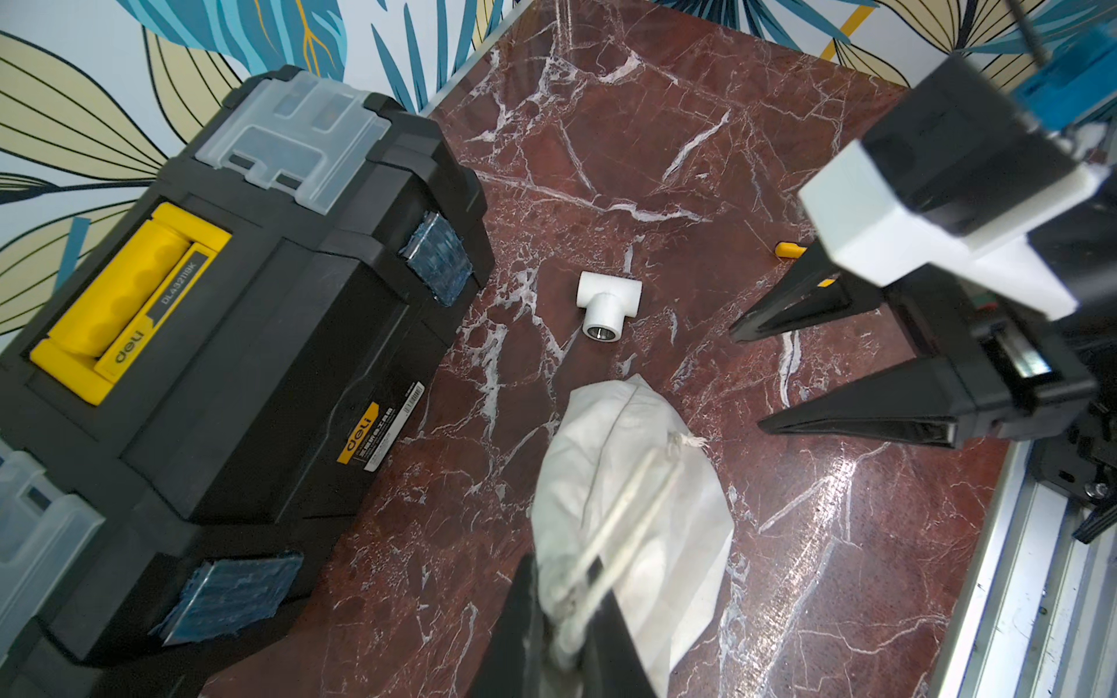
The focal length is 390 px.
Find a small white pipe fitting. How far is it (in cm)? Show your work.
Position in the image: (607, 294)
Edges: (577, 303), (636, 313)
Span in the image = sqrt((636 - 577)**2 + (313 - 303)**2) = 60 px
Physical span ~ 6.0 cm
Depth = focal length * physical span / span in the image = 390 * 6.0 / 60 = 39.0 cm
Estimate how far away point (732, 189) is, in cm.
44.7
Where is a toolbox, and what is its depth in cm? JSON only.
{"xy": [215, 379], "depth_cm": 22.7}
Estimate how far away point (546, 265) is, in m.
0.438
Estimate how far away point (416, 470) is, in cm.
37.7
